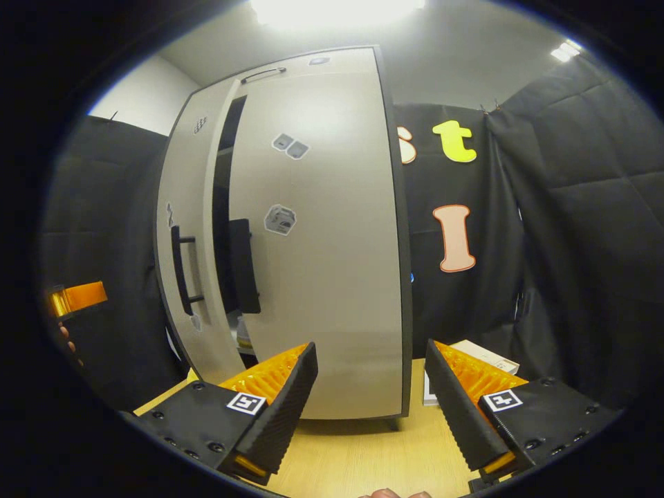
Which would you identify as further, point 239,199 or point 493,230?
point 493,230

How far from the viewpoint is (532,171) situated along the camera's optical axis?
55.0cm

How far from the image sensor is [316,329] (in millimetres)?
315

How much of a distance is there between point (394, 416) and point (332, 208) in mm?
485

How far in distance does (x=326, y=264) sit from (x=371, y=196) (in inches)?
4.96

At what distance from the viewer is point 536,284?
0.637m

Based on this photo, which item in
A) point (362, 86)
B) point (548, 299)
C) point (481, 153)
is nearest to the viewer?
point (362, 86)

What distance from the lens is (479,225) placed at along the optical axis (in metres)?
0.796

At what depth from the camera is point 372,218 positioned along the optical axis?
0.991ft

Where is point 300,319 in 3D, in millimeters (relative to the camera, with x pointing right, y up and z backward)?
(-50, -118, -313)

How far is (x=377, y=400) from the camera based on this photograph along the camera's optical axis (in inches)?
12.77

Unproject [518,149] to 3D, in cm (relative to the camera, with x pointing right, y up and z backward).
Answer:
(77.1, 50.8, -60.1)

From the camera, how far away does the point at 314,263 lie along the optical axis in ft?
1.010

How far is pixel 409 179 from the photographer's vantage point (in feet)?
2.719

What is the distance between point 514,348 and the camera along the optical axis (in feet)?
2.180

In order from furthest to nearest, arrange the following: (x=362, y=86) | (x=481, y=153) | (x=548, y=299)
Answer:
(x=481, y=153)
(x=548, y=299)
(x=362, y=86)

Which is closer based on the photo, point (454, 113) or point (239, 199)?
point (239, 199)

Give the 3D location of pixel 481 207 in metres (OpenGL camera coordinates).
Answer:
(0.648, 0.219, -0.796)

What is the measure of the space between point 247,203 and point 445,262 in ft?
2.584

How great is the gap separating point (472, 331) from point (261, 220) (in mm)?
1008

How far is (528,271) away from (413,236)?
58.0cm

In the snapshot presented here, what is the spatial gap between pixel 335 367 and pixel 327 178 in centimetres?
33.8
